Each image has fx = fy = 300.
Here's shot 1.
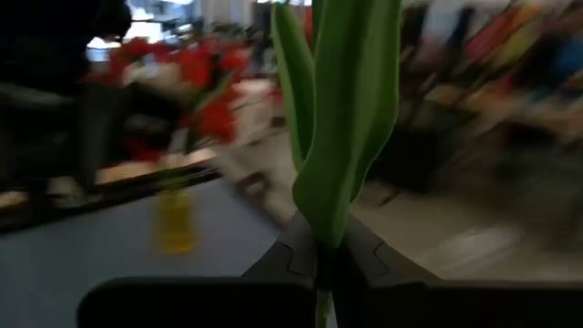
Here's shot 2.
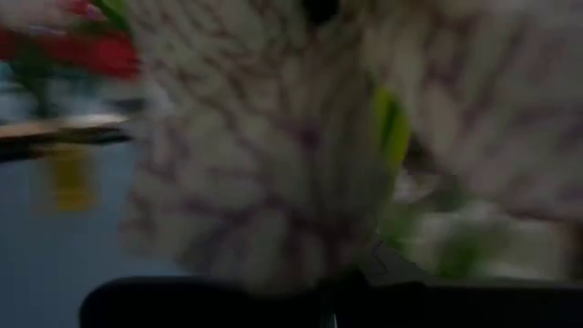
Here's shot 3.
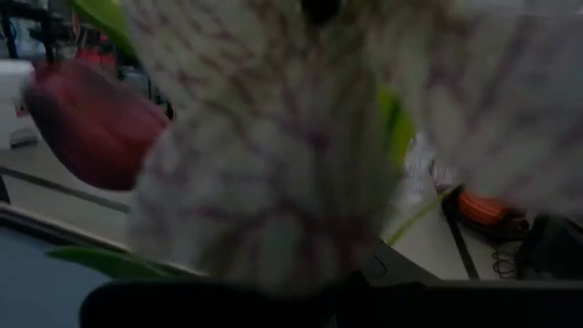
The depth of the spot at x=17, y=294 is 349 mm.
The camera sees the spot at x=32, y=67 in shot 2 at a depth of 344 mm.
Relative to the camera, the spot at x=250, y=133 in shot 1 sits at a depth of 3137 mm.
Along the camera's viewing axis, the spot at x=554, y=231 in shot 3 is 1648 mm out.
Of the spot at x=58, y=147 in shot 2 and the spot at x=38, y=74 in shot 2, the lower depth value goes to the spot at x=38, y=74 in shot 2.
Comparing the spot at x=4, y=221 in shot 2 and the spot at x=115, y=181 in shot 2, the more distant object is the spot at x=115, y=181 in shot 2.
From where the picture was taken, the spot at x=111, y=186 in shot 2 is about 557 mm away.
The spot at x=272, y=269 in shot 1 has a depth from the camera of 61 mm.
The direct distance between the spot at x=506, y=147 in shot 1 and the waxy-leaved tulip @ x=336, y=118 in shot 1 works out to 2852 mm.
